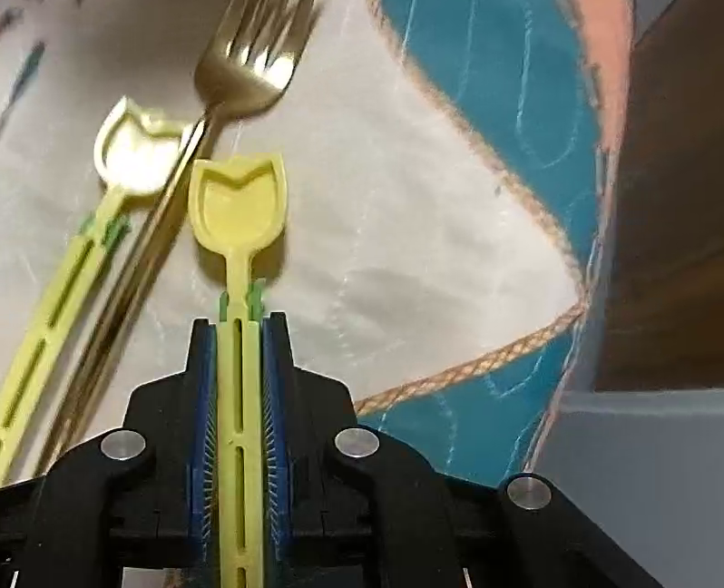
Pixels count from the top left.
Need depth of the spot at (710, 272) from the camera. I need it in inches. It's about 16.3 in away.
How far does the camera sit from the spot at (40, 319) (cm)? Maybe 12.4 cm.
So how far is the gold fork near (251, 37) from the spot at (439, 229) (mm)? Close to 78 mm.
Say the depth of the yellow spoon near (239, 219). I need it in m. 0.131 m.
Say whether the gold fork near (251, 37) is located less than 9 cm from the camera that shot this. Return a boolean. False
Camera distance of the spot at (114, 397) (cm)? The camera is 12.9 cm from the spot at (114, 397).
